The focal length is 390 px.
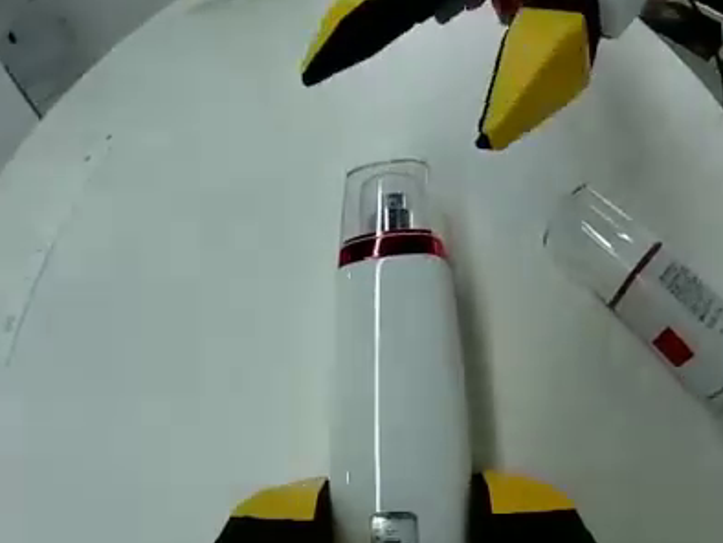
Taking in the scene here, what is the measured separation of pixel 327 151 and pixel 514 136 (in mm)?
150

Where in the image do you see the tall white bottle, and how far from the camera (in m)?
(397, 408), 0.098 m

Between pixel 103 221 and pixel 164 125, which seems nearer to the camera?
pixel 103 221

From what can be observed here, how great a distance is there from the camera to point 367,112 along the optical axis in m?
0.24

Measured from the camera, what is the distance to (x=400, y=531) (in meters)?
0.08

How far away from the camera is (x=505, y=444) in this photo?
11.8cm

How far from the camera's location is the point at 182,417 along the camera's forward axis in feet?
0.50

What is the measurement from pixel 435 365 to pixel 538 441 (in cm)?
5.3

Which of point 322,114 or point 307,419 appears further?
point 322,114

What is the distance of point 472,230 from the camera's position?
0.17 metres

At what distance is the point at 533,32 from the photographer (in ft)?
0.28

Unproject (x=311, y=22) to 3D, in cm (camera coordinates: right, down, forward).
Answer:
(-6.4, -29.1, 38.4)

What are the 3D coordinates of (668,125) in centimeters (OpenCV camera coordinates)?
(20.1, -10.5, 18.5)

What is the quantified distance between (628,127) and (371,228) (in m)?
0.19

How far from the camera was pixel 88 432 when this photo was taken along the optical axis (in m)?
0.16

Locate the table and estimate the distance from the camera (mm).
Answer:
(120, 316), 196 mm

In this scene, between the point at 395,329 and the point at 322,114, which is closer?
the point at 395,329

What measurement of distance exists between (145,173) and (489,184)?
261mm

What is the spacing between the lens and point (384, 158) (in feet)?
0.69
